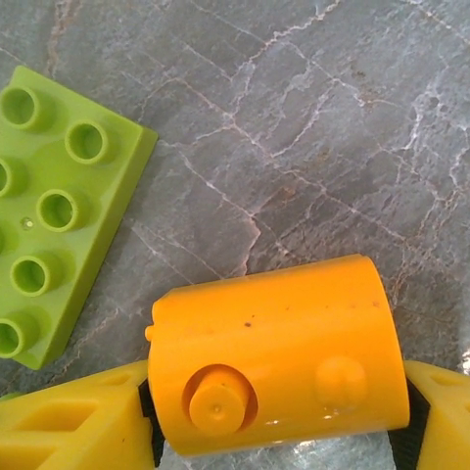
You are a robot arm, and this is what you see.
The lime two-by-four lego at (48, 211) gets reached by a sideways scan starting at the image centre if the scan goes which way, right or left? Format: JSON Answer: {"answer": "left"}
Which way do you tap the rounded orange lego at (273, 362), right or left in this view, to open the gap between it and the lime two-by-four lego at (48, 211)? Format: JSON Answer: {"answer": "right"}
